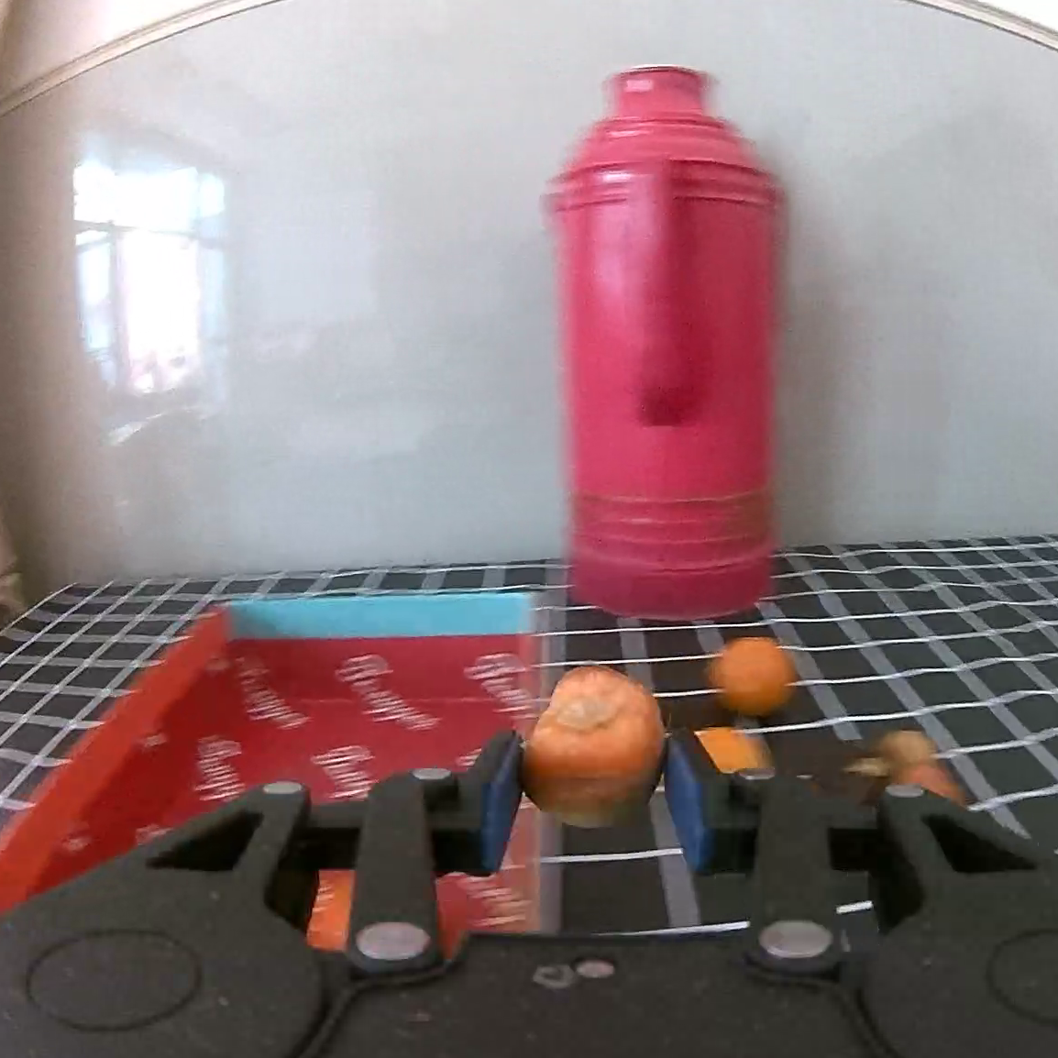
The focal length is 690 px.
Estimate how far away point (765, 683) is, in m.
0.310
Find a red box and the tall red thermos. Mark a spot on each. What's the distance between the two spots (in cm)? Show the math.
Red box: pixel (248, 741), depth ≈ 29.8 cm
Tall red thermos: pixel (670, 347), depth ≈ 36.2 cm
Offset across the image ≈ 29.6 cm
Depth offset = 36.2 - 29.8 = 6.4 cm
Distance = √(offset across the image² + depth offset²) = √(29.6² + 6.4²) = 30.3 cm
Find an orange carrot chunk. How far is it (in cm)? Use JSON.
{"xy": [593, 744], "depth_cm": 12.6}
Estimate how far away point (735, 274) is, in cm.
36.9
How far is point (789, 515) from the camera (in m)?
0.565
